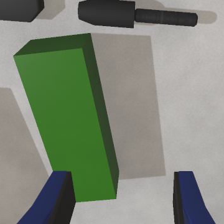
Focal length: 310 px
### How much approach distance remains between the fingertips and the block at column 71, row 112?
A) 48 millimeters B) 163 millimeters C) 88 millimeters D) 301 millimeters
A

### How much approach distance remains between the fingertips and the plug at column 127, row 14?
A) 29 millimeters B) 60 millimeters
B

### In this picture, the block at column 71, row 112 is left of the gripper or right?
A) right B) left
B

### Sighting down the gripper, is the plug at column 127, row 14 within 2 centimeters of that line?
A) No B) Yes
A

